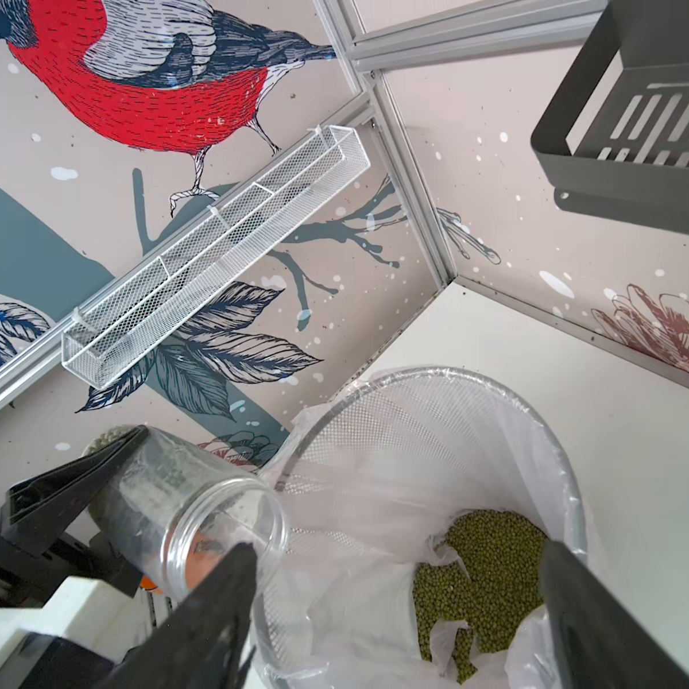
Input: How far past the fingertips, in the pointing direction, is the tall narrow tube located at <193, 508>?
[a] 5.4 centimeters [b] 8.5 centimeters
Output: [b] 8.5 centimeters
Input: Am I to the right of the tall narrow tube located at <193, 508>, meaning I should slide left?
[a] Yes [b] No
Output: [a] Yes
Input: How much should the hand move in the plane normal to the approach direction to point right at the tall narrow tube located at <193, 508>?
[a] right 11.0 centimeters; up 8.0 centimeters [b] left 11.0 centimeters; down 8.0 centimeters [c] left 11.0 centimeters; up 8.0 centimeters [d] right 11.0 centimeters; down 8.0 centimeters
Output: [b] left 11.0 centimeters; down 8.0 centimeters
